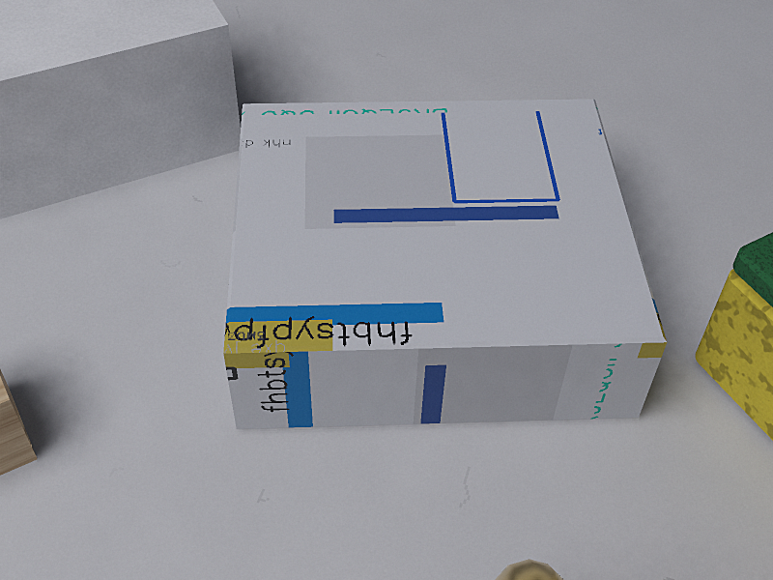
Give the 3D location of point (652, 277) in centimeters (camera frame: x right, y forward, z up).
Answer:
(6.8, 25.3, 0.3)

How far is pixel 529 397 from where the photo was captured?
21.6cm

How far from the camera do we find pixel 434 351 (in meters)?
0.201

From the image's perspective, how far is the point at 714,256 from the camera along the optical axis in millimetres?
258

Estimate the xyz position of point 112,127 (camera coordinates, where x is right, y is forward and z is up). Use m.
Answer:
(-0.072, 0.257, 0.043)

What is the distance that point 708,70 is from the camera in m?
0.312

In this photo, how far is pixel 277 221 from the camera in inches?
8.76

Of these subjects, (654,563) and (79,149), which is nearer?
(654,563)

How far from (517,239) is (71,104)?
117 mm

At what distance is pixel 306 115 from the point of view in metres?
0.247

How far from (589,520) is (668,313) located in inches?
2.49

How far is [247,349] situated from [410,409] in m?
0.040

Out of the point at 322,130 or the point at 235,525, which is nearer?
the point at 235,525

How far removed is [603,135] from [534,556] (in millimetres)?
105

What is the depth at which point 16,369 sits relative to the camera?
23.0cm

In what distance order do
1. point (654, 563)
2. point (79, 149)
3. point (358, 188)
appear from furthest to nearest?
point (79, 149) → point (358, 188) → point (654, 563)

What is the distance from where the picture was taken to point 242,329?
202 millimetres

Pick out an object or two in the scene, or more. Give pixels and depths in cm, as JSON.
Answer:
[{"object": "box", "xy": [434, 267], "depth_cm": 21.4}]
